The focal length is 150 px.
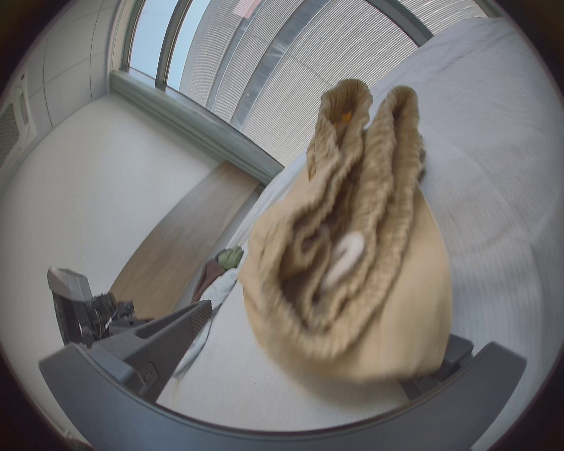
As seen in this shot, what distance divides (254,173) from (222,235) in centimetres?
61.5

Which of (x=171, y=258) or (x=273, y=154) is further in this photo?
(x=273, y=154)

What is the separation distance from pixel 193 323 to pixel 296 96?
1.207 m

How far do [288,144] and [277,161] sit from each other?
184 millimetres

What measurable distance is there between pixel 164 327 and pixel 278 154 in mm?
1322

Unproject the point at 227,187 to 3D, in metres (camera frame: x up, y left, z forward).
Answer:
(0.314, 0.441, 1.194)

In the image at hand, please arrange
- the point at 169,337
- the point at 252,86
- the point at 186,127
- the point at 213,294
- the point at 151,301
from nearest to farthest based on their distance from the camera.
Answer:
the point at 169,337, the point at 213,294, the point at 151,301, the point at 252,86, the point at 186,127

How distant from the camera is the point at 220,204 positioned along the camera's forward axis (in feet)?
3.633

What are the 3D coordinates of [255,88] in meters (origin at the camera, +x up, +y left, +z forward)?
(1.005, 0.190, 0.867)

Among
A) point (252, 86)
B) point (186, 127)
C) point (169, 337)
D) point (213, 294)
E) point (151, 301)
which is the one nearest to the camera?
point (169, 337)

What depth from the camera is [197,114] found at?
3.244 feet

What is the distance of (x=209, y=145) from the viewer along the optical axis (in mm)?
1181

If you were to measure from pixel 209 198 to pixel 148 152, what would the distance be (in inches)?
29.60

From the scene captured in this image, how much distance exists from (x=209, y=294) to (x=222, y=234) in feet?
2.463

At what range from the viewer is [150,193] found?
0.897 m

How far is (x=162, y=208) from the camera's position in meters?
0.912

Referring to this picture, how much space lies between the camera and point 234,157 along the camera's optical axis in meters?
1.219

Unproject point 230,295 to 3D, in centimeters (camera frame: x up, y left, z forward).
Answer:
(-16.6, 12.2, 33.3)

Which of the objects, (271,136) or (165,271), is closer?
(165,271)

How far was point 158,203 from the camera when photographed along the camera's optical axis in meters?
0.906

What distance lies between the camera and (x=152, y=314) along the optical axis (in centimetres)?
61.6

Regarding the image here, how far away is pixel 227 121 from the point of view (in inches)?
44.70
